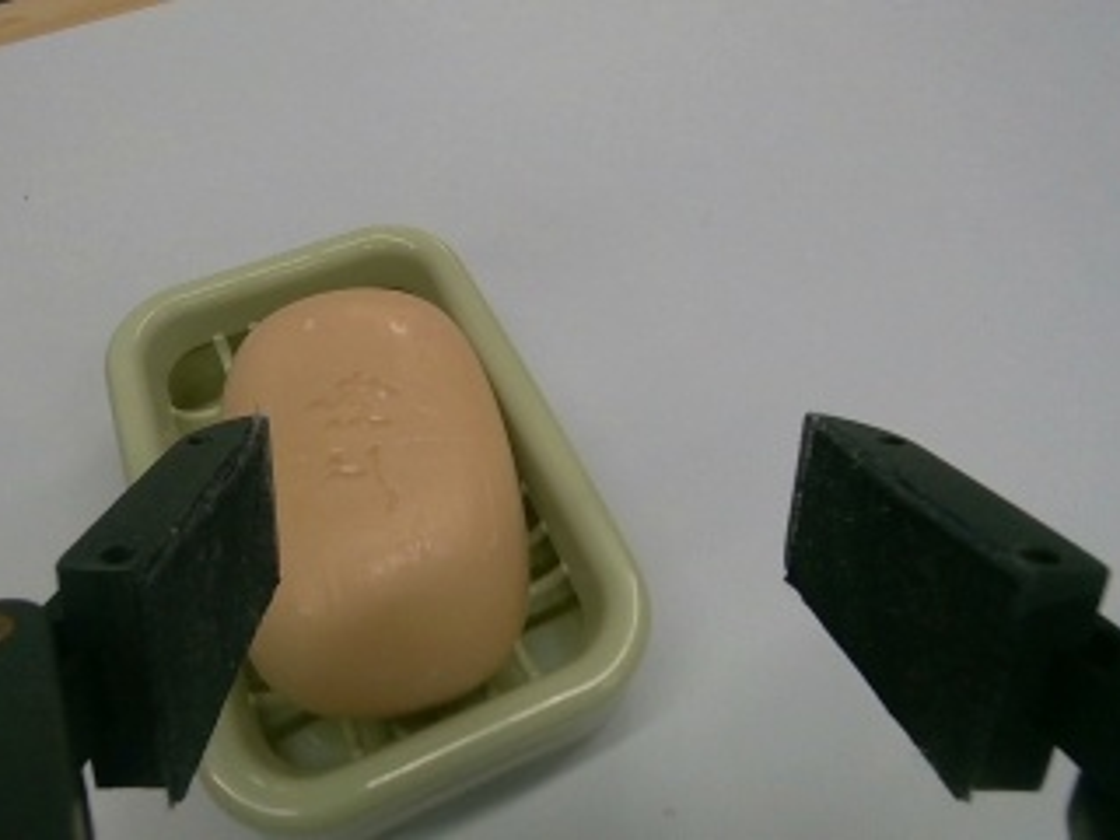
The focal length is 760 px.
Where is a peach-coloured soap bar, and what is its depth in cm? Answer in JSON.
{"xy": [386, 502], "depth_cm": 13.1}
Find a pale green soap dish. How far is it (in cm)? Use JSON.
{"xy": [596, 540], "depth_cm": 14.3}
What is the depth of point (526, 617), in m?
0.151
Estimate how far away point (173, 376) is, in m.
0.179
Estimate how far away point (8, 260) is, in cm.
22.7
